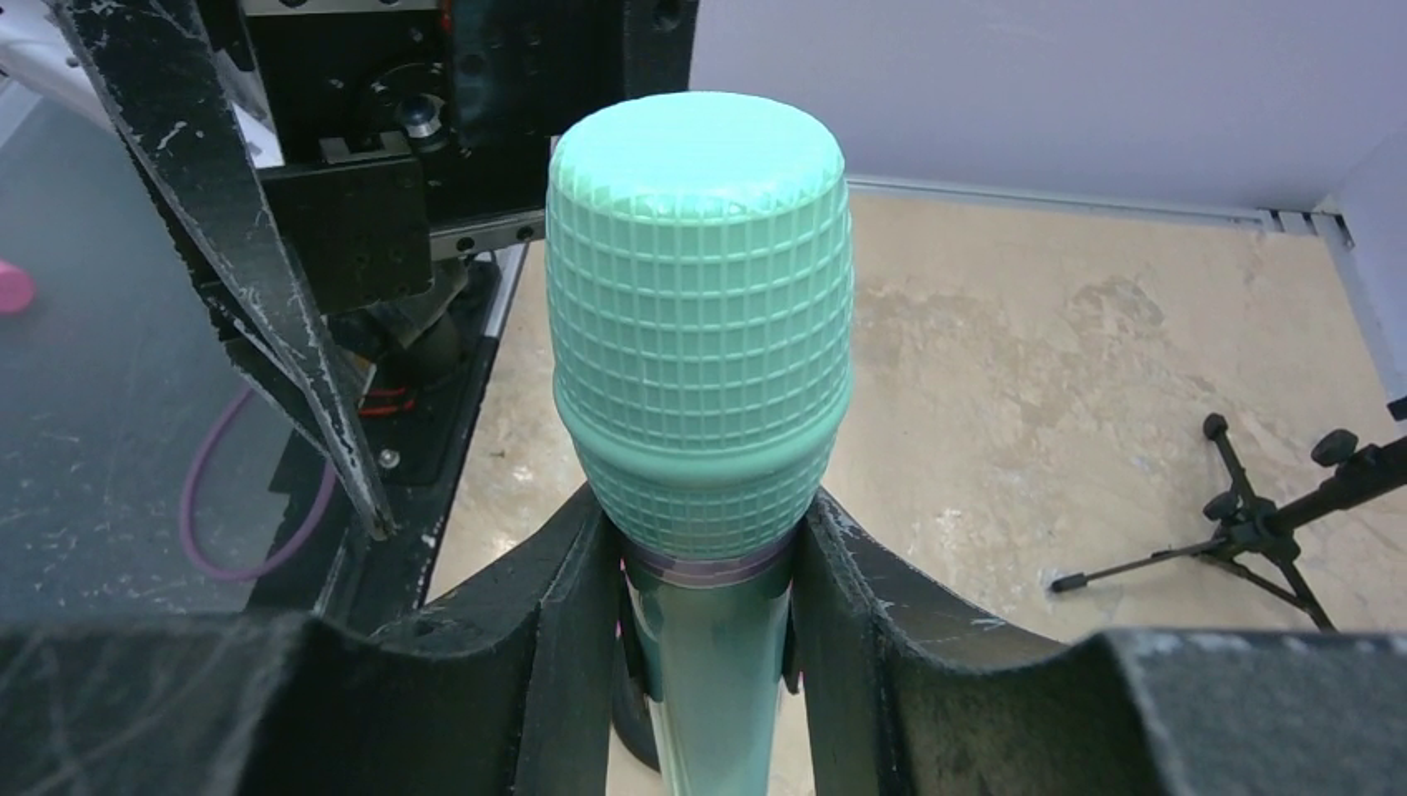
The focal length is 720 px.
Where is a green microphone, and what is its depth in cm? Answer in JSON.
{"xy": [701, 264], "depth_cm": 8.2}
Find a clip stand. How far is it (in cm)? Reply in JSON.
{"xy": [1258, 526], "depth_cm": 43.3}
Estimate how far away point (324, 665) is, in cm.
3.4
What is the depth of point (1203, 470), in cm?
52.8
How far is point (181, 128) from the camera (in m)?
0.141
